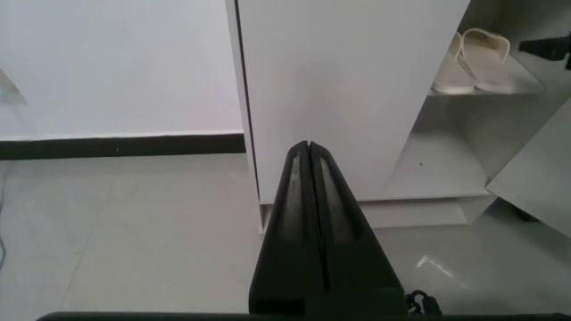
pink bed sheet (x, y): not in view
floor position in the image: (x=428, y=262)
